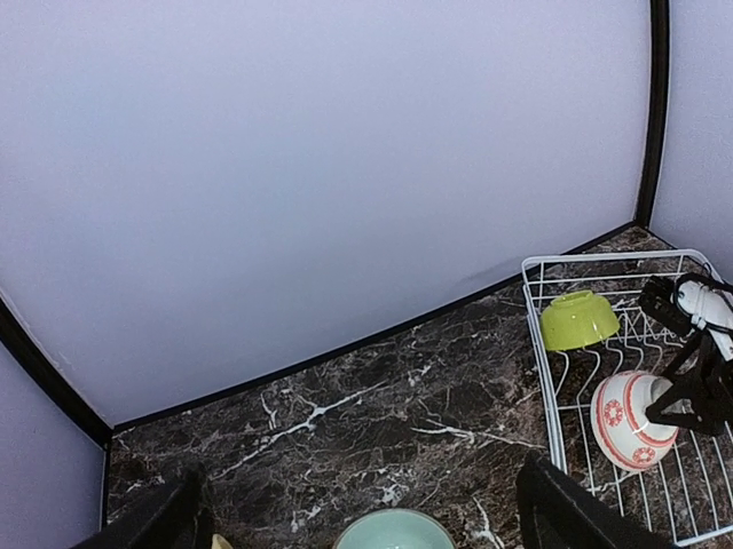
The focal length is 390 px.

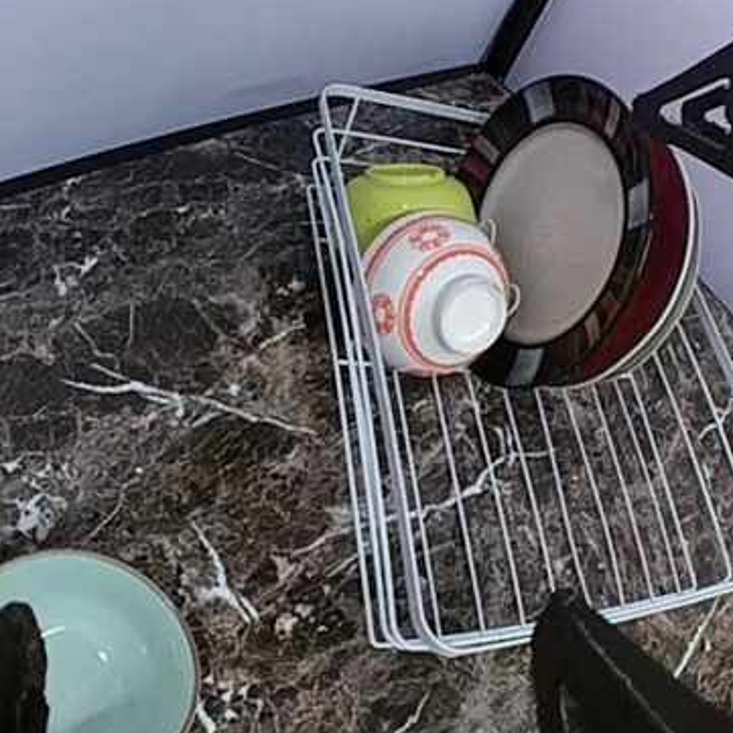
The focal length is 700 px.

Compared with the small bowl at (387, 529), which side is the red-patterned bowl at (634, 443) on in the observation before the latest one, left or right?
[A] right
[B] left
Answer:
A
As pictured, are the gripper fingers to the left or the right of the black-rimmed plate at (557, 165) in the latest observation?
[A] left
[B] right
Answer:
A
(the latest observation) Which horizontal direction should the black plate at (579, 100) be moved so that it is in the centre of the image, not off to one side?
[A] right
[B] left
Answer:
B
